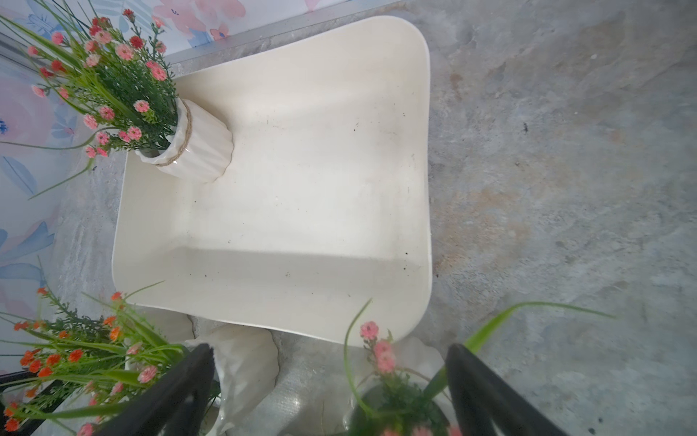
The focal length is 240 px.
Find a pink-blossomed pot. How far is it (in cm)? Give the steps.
Location: (197, 156)
Endpoints: (171, 174), (211, 114)
Span in the image = √((211 − 171)² + (174 − 114)²) = 72 px
True span ≈ 8.5 cm
Distance from the camera = focal length × true span / span in the image = 240 × 8.5 / 72 = 28.3 cm
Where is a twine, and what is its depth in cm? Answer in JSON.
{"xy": [190, 121], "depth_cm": 27.8}
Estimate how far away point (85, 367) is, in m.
0.198
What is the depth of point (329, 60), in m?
0.249
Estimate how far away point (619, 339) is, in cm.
18.8
